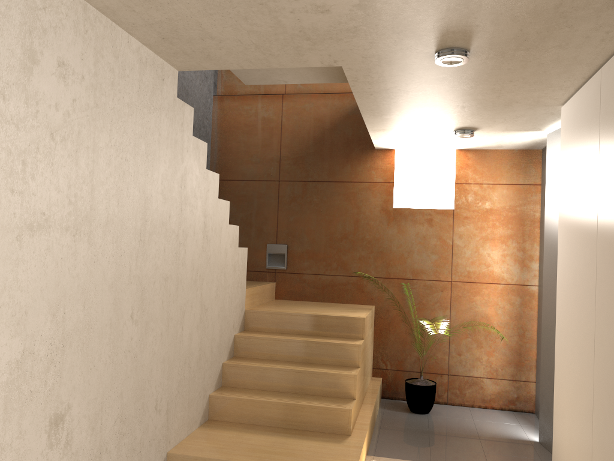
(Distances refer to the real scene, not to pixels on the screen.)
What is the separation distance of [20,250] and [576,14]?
244 centimetres

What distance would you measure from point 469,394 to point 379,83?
11.0ft

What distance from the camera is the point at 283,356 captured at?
4300 millimetres

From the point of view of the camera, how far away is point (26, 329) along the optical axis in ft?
6.68

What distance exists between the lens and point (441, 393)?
5.24 m

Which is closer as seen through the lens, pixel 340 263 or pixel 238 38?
pixel 238 38

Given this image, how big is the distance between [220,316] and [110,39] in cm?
221

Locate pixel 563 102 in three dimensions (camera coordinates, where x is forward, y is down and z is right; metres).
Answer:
(3.55, -0.85, 1.71)

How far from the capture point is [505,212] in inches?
204

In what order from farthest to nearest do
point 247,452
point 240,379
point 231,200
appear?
point 231,200 → point 240,379 → point 247,452

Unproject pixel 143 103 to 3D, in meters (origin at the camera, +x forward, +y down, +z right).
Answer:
(2.83, -0.67, -0.87)

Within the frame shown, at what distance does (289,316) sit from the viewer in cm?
456

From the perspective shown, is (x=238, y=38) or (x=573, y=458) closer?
(x=238, y=38)

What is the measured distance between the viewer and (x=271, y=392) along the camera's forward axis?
4.02 m

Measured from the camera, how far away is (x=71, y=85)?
2249 mm

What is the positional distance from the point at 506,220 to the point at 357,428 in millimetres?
2586

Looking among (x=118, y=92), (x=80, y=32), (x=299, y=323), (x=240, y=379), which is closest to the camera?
(x=80, y=32)

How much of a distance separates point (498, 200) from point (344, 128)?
5.58ft

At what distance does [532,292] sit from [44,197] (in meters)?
4.45

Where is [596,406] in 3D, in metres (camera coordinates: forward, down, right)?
(2.72, 0.90, 1.48)

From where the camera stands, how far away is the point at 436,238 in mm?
5310

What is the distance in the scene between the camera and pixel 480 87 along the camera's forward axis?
3311 mm

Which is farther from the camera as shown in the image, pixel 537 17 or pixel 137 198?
pixel 137 198
